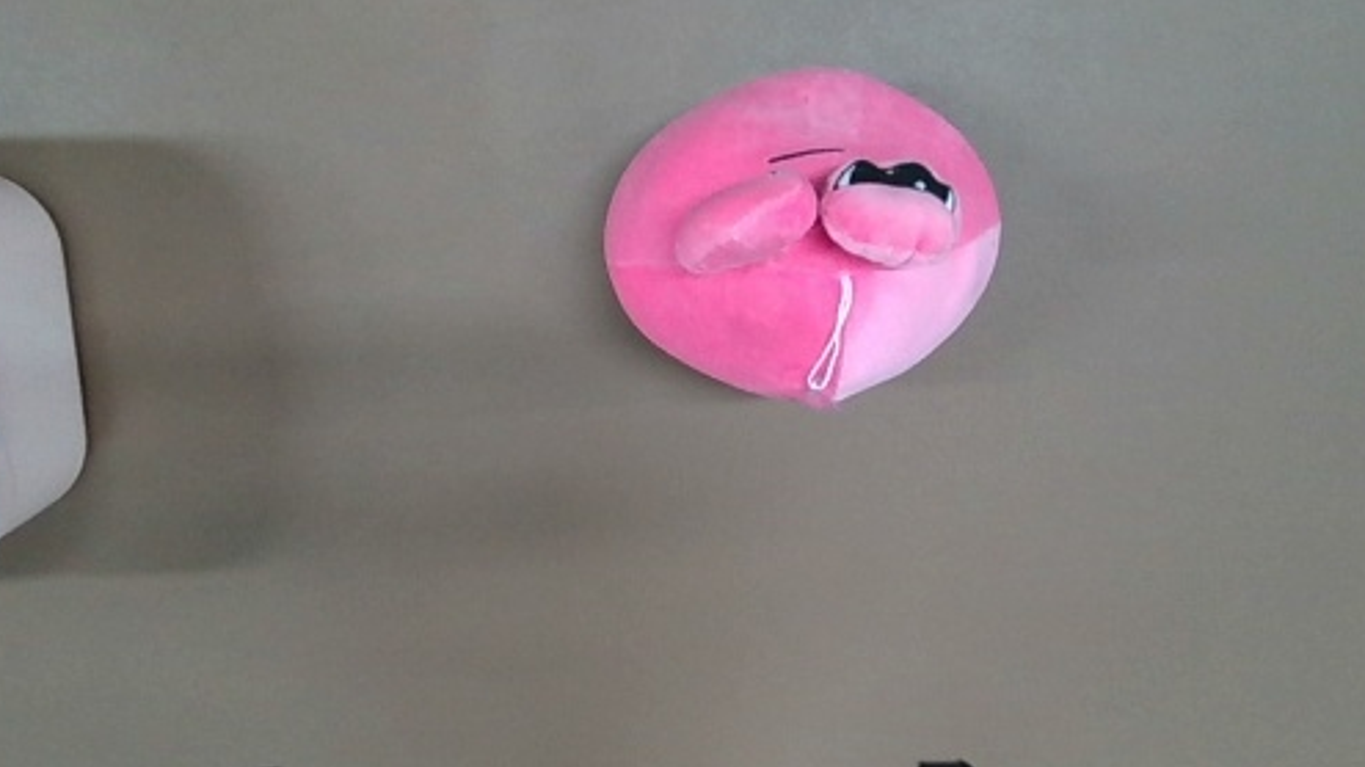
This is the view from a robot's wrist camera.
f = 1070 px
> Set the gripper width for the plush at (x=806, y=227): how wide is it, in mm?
172 millimetres
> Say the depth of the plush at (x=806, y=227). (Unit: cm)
43.5 centimetres
